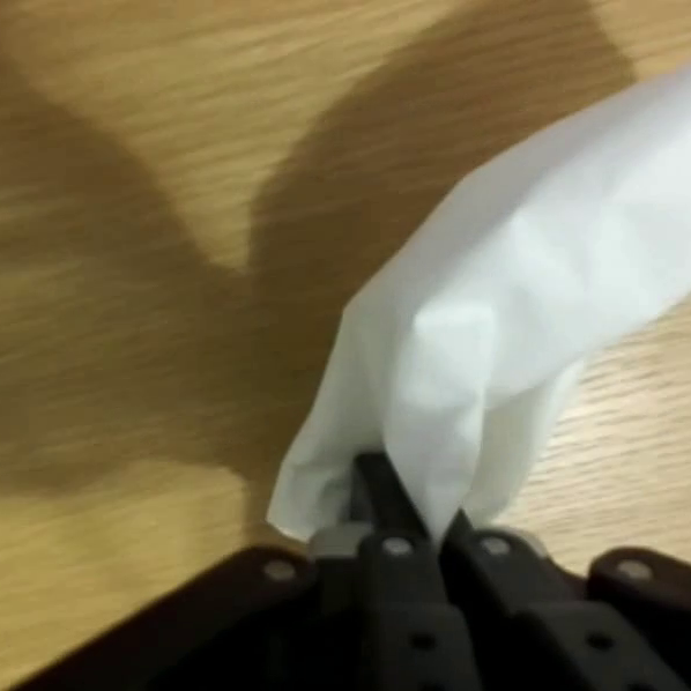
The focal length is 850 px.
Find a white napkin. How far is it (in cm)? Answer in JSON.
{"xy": [573, 238], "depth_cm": 12.9}
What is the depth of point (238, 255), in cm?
17.7
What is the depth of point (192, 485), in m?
0.193
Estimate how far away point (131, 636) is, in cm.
10.6
